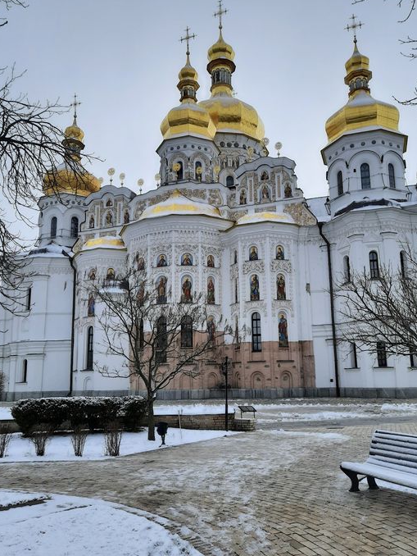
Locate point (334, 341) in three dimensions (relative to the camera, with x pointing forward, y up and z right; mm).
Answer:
(32423, -4098, 8152)

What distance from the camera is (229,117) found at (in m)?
48.6

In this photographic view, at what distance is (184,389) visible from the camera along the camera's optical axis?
32.8 meters

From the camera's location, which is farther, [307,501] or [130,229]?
[130,229]

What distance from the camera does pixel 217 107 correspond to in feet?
160

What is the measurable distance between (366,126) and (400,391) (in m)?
18.6

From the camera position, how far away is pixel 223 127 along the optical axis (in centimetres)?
4860

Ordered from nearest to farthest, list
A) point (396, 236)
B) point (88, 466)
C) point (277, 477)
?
point (277, 477) → point (88, 466) → point (396, 236)

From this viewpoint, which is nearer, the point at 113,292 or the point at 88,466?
the point at 88,466

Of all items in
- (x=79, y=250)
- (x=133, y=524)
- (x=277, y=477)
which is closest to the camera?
(x=133, y=524)

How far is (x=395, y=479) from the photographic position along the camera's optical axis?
246 inches

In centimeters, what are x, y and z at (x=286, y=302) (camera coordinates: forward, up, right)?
(3374, -162, 522)

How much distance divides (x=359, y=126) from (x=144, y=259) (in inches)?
711

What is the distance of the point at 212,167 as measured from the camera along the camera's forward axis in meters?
42.2

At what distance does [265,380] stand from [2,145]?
28.1m

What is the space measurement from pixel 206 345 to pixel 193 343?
566 inches

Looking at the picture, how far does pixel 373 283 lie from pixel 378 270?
99 cm

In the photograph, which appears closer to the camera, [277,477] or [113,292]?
[277,477]

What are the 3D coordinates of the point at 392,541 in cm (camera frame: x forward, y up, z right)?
(523, -276, 192)

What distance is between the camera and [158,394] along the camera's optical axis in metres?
32.9

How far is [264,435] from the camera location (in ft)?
48.0

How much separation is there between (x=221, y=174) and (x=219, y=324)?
1741 cm

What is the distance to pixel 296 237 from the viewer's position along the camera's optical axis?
35.2 m
